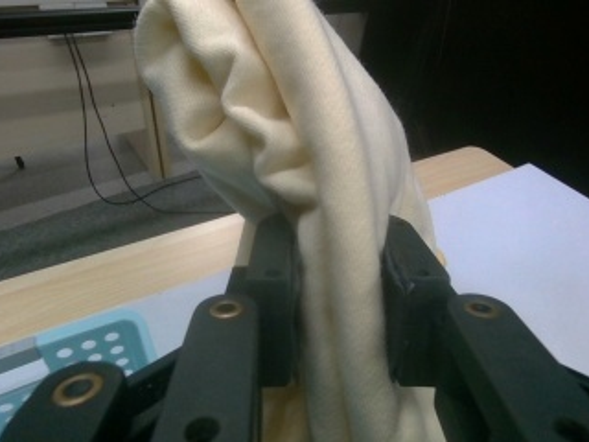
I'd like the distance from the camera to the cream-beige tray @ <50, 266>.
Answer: Not found
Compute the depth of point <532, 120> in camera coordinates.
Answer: Approx. 1.139 m
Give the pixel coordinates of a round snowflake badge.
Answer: Not in view
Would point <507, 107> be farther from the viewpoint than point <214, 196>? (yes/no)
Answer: No
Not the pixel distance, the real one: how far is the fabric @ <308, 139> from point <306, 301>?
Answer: Approx. 0.036 m
